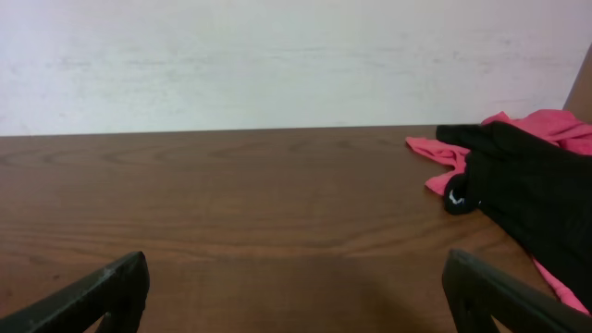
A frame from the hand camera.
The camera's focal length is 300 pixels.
Question: Determine the axial distance between the fingertips and the dark fabric at (524,180).
Answer: The forward offset of the dark fabric at (524,180) from the gripper's fingertips along the approach axis is 0.262 m.

Question: What lateral offset do the fingertips have to make up to be aligned with the dark fabric at (524,180)?
Answer: The side-to-side move that centers the gripper on the dark fabric at (524,180) is 0.289 m to the right.

